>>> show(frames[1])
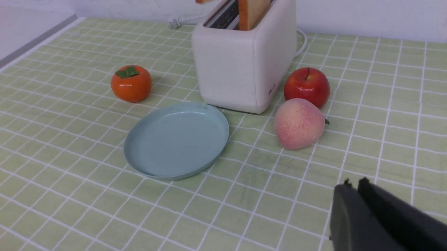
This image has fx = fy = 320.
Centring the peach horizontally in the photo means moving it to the left.
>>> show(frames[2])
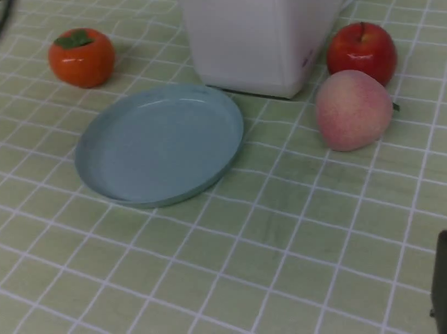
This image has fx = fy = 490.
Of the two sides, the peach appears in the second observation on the right.
